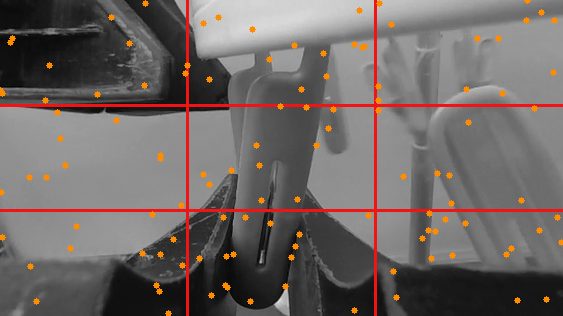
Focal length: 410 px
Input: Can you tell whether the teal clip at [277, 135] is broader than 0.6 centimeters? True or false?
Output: true
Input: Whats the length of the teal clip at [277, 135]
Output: Estimated 6.0 centimeters.
